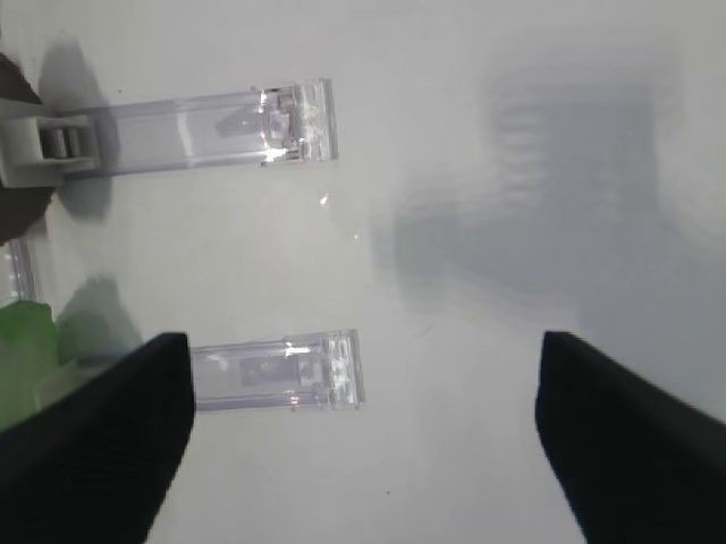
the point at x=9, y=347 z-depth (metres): 0.239
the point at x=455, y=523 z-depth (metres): 0.291
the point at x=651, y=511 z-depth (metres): 0.079
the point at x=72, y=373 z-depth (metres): 0.281
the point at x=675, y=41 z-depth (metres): 0.250
